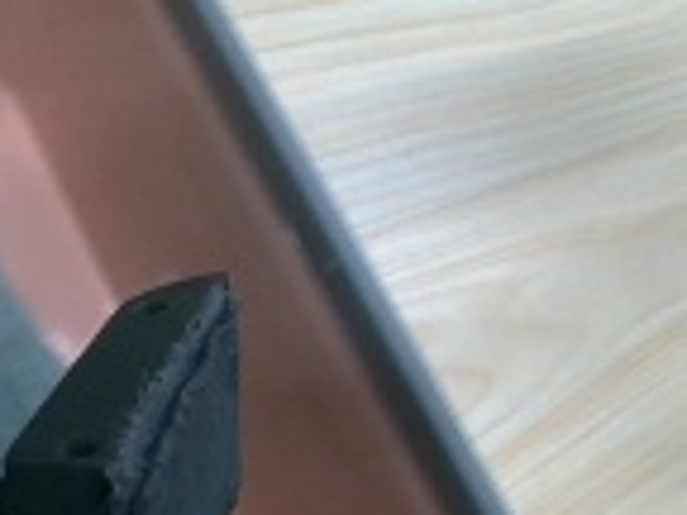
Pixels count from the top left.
Judge whether pixel (107, 269) lies more than 350 mm away from the camera. Yes or no?
no

Compute the norm of the vector from pixel (169, 493) to pixel (73, 307). Answer in mm.
178 mm

Which is more close to camera, pixel (503, 121) or pixel (97, 312)?
pixel (97, 312)

